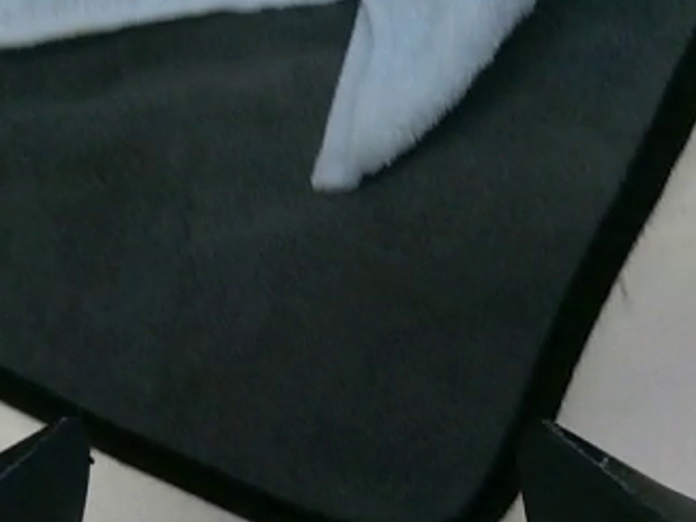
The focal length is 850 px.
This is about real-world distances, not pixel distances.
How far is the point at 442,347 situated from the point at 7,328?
0.409 ft

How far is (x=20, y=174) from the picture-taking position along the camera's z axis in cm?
24.0

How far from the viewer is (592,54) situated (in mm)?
216

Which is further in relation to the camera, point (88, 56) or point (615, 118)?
point (88, 56)

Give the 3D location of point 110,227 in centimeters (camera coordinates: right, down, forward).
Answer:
(-6.7, -0.9, 23.6)

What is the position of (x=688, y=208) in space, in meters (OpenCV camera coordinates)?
(0.088, -0.013, 0.224)

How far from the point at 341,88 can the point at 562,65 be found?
5.6 centimetres

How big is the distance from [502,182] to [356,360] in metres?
0.060

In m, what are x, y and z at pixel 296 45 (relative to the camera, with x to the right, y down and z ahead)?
(-0.014, -0.057, 0.233)

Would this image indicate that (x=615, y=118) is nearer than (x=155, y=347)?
Yes

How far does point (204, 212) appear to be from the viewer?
23.3 cm

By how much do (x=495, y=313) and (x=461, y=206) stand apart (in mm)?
29

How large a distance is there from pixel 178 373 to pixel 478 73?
0.372 feet

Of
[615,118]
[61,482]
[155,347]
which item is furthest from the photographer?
[155,347]

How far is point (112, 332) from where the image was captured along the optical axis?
0.770 ft

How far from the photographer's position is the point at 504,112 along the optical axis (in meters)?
0.222

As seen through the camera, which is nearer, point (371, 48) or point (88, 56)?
point (371, 48)

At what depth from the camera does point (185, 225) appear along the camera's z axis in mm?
234

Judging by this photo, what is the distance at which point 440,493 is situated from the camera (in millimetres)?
223

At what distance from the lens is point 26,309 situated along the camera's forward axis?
238 mm

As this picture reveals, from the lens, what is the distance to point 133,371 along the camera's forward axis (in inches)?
9.20

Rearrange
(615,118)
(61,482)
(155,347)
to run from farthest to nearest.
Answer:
(155,347)
(615,118)
(61,482)

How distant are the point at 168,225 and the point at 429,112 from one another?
3.07 inches
